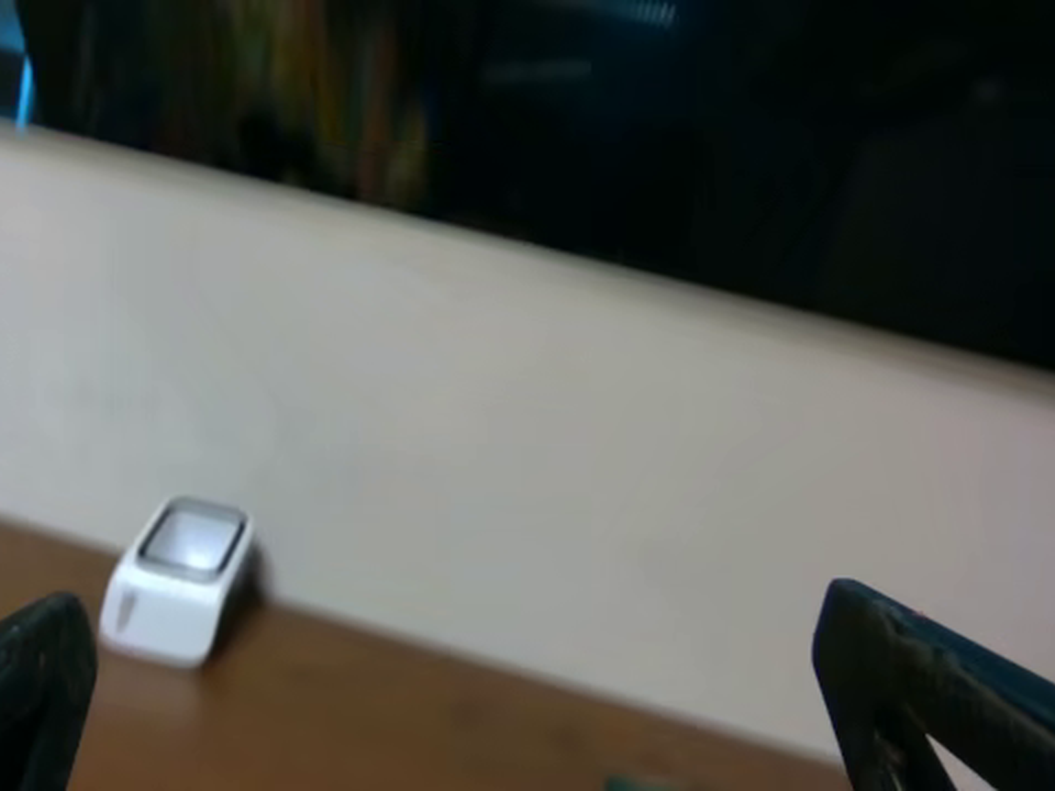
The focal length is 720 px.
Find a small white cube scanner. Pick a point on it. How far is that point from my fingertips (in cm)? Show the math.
Where the fingertips would meet: at (442, 654), depth: about 9.5 cm
Small white cube scanner: at (179, 572), depth: about 57.0 cm
Ahead = object depth - fingertip depth = 57.0 - 9.5 = 47.5 cm
Right of the fingertips: about -21.2 cm
Down from the fingertips: about 11.0 cm
Total distance = sqrt(ahead^2 + right^2 + down^2) = sqrt(47.5^2 + (-21.2)^2 + 11.0^2) = 53.2 cm
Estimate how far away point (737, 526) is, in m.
0.620
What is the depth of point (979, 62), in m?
0.568
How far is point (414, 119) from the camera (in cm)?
63.3
